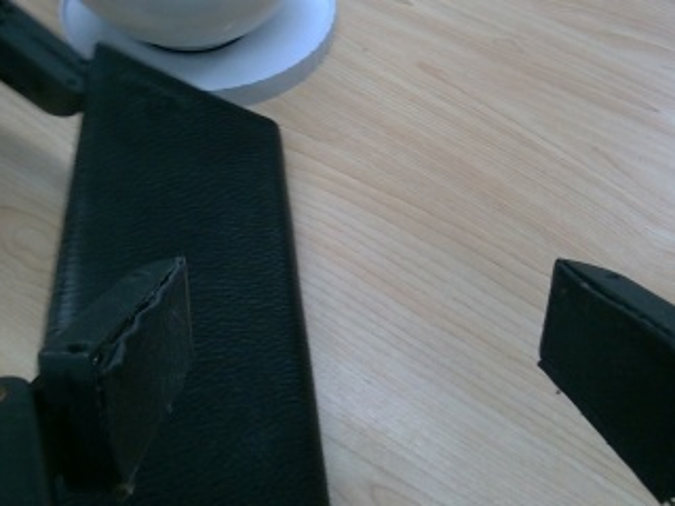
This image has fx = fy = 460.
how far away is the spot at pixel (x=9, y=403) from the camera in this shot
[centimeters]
5.9 centimeters

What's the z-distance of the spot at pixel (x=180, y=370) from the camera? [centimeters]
8.9 centimeters

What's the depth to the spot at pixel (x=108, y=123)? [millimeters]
173 millimeters

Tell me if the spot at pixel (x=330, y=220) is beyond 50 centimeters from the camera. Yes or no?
no

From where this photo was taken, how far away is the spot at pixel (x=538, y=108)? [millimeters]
280 millimeters

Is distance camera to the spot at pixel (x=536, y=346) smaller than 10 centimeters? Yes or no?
no

